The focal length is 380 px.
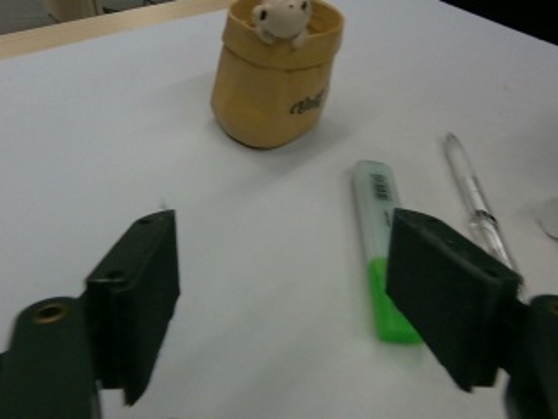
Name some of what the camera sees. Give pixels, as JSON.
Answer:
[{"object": "highlighter", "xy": [381, 254]}]

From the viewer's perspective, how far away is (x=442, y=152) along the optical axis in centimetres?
29.4

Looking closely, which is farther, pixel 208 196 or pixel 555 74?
pixel 555 74

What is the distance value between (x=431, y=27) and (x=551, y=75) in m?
0.141

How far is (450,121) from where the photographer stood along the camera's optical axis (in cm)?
32.7

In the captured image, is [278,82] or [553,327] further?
[278,82]

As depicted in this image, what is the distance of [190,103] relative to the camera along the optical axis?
295mm

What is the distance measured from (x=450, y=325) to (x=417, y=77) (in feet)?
1.133

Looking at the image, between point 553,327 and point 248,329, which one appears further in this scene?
point 248,329

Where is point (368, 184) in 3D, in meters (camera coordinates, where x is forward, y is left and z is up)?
(0.237, -0.055, 0.016)

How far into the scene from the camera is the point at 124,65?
0.322 metres

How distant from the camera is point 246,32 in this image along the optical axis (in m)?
0.220

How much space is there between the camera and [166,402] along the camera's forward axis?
15.1cm

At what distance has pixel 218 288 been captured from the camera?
0.189 metres

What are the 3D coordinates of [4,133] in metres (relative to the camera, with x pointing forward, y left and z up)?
(0.243, 0.186, 0.051)

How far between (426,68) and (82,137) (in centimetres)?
32.6

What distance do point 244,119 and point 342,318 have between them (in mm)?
140

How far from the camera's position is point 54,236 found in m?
0.195
